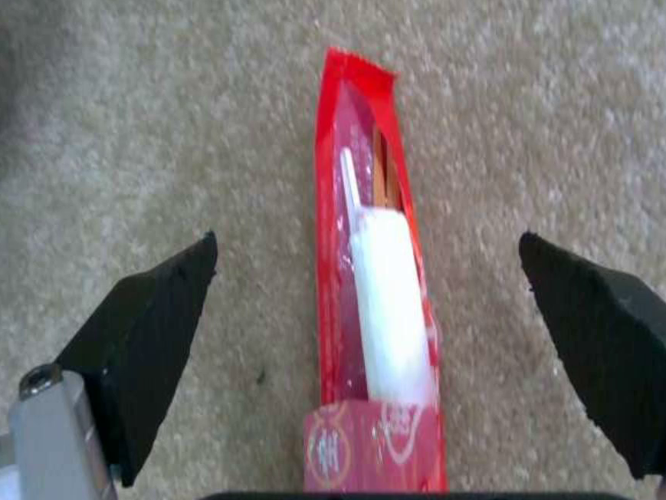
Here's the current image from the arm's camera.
### Say how much deeper the spot at pixel (x=440, y=318) sits than the red wrapper at (x=371, y=303).
2.4 cm

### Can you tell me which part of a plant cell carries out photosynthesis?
The chloroplast

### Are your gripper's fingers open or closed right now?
Open, holding nothing

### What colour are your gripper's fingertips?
The fingertips are black.

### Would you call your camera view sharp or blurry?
Blurry

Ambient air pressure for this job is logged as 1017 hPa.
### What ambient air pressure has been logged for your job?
1017 hPa

